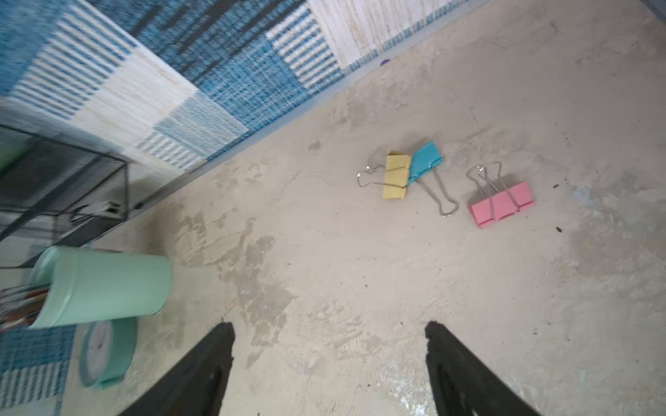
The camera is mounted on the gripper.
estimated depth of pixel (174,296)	44.1 centimeters
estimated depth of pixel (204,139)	47.6 centimeters
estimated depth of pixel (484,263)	23.6 centimeters
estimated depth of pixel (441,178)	27.5 centimeters
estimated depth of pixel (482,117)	27.1 centimeters
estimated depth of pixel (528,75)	25.9 centimeters
